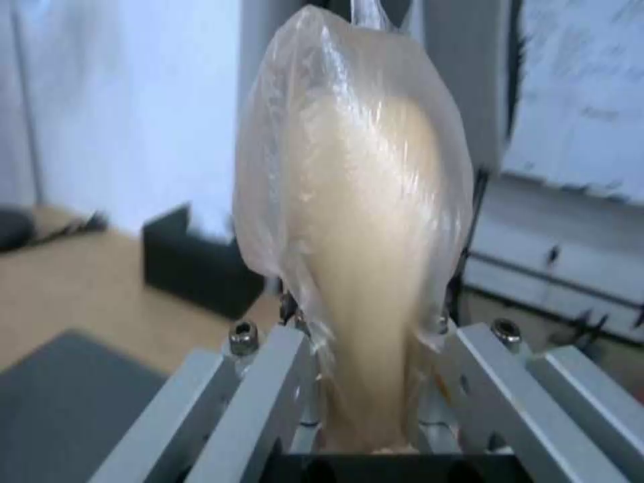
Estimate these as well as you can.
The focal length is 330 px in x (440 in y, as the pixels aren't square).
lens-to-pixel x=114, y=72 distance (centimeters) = 68
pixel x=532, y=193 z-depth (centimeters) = 257
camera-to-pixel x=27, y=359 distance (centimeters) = 44
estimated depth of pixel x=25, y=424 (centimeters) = 38
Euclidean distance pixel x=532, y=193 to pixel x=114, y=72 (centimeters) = 282
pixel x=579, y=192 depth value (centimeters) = 248
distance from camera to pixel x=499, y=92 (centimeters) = 129
